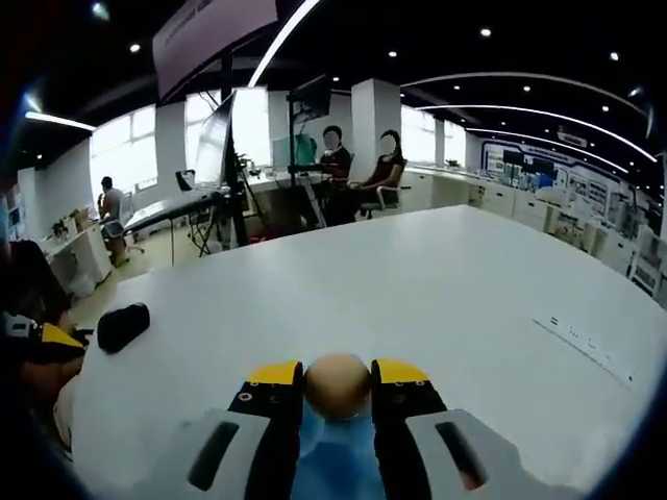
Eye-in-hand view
Question: need distance the spot at pixel (365, 172) to the tan egg at (337, 384)
Report lengths in metres. Round it.
Answer: 4.5

Question: In the actual world, the spot at pixel (149, 258) is how far from the spot at pixel (379, 320)? Report lengths in metres. Round it.
Answer: 3.4

Question: Depth-wise, the tan egg at (337, 384) or the spot at pixel (275, 154): which comes first?
Answer: tan egg at (337, 384)

Question: is the spot at pixel (276, 94) nearer to camera compared to the spot at pixel (379, 320)
Answer: nope

Question: Does the spot at pixel (262, 86) appear deeper in the image than the spot at pixel (149, 258)?
Answer: yep

Question: Depth reading at the spot at pixel (365, 172)? Report lengths in metres. Round it.
Answer: 4.2

